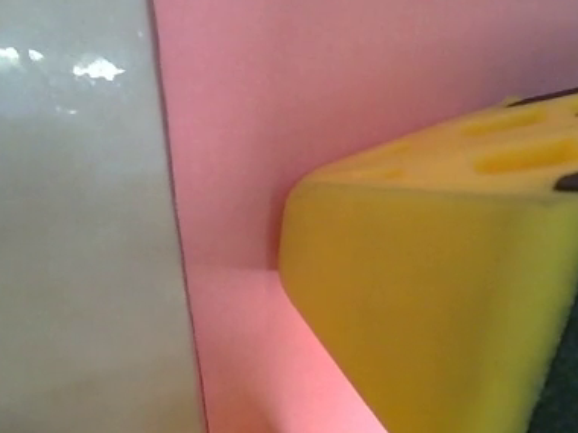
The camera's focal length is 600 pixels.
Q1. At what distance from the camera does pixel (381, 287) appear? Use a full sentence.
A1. Relative to the camera, pixel (381, 287) sits at a depth of 6.1 centimeters.

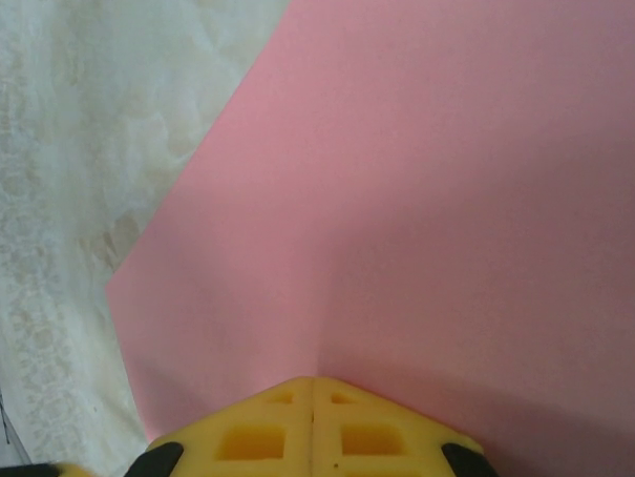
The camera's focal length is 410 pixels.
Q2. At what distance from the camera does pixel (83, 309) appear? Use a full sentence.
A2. Relative to the camera, pixel (83, 309) sits at a depth of 21.2 centimeters.

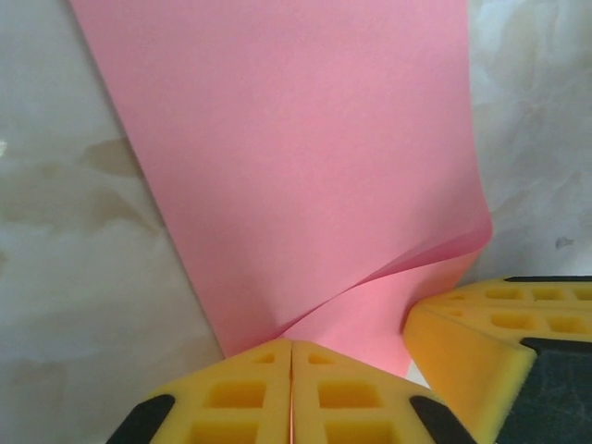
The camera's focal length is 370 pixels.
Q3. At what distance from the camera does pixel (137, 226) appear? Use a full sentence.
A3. Relative to the camera, pixel (137, 226) sits at a depth of 7.6 centimeters.

